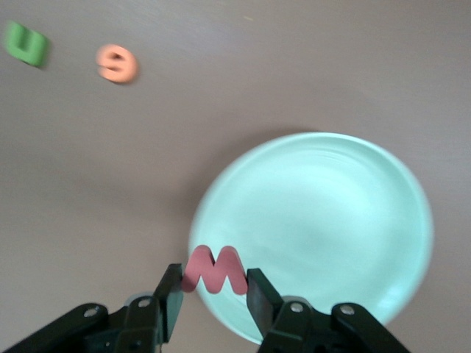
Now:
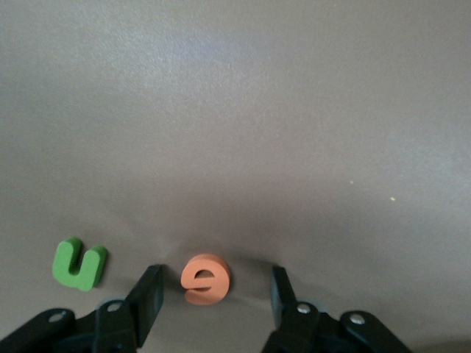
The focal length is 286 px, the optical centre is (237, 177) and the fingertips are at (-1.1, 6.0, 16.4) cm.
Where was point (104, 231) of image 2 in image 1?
[44, 24]
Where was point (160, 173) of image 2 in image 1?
out of view
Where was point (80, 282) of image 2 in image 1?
[26, 56]
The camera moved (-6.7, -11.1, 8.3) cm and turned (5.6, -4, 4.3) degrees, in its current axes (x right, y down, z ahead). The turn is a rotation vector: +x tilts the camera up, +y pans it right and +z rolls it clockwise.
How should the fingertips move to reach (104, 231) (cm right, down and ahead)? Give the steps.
In image 1: (44, 24)
Lens distortion: small
Without the rotation = (44, 24) rotated by (-5.6, 4, -4.3) degrees = (70, 76)
Shift in y = 76 − 231 = -155 px
Pixels from centre = 76 − 177 = -101 px
Depth = (focal length × move down − pixels from centre × move ahead) / shift = (286 × (-11.1) − (-101) × 8.3) / (-155) = (-3174.6 − (-838.3)) / (-155) = -2336.3 / (-155) = 15.1 cm
Right of the camera = (x − centre x) × depth / focal length = (104 − 237) × 15.1 / 286 = -7.0 cm
Down from the camera = (y − centre y) × depth / focal length = (231 − 177) × 15.1 / 286 = 2.9 cm
Offset = (right, down, depth) − fingertips = (-7.0, 2.9, 15.1) − (-1.1, 6.0, 16.4) = (-5.9, -3.1, -1.3) cm
Between the fingers? no
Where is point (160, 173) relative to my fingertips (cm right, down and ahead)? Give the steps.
In image 1: out of view, so can't triangulate
Estimated depth ≈ 14.9 cm
Right of the camera = (x − centre x) × depth / focal length = (160 − 237) × 14.9 / 286 = -4.0 cm
Down from the camera = (y − centre y) × depth / focal length = (173 − 177) × 14.9 / 286 = -0.2 cm
Offset = (right, down, depth) − fingertips = (-4.0, -0.2, 14.9) − (-1.1, 6.0, 16.4) = (-2.9, -6.2, -1.5) cm
Between the fingers? no
